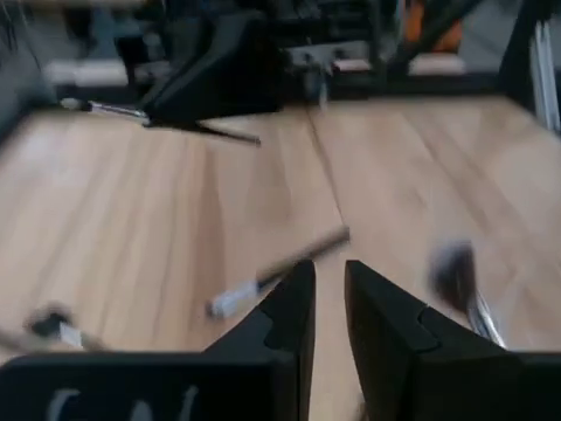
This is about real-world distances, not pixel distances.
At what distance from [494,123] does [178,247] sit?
0.47m

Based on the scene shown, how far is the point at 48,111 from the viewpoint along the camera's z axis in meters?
0.55

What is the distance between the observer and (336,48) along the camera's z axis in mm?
217

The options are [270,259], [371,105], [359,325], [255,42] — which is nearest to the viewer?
[359,325]

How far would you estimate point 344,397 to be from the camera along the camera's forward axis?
0.794 feet

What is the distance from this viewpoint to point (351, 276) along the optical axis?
92 mm

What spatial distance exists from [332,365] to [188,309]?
0.12 meters

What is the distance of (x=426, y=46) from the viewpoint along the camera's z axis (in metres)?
0.54

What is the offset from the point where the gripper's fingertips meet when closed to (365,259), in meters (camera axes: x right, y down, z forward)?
(0.061, 0.023, 0.225)

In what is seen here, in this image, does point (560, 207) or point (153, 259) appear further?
point (560, 207)

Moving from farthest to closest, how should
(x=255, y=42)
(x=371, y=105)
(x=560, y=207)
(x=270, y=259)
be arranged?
(x=371, y=105) → (x=560, y=207) → (x=270, y=259) → (x=255, y=42)

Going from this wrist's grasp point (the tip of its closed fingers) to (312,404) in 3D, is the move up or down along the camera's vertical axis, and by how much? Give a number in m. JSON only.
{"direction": "down", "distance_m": 0.103}

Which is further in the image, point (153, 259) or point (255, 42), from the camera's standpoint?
point (153, 259)

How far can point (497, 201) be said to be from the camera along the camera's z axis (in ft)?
1.30

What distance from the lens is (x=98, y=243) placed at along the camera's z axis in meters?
0.35

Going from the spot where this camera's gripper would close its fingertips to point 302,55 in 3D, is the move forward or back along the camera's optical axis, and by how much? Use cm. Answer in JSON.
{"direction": "forward", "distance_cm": 11.5}

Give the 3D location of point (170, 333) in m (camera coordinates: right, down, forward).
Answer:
(-0.081, 0.090, 0.279)

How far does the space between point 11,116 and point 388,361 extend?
604 millimetres

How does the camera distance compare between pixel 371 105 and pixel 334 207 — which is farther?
pixel 371 105

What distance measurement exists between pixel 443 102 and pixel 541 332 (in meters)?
0.41

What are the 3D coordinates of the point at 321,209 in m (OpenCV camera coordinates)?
(0.043, -0.001, 0.386)

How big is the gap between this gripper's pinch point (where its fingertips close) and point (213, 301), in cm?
20.9

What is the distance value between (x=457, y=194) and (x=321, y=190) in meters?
0.15

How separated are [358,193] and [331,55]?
8.20 inches

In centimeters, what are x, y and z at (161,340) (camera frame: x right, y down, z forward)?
(-8.5, 9.4, 27.5)

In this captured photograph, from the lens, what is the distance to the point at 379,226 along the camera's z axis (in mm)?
367

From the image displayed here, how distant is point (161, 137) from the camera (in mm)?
499
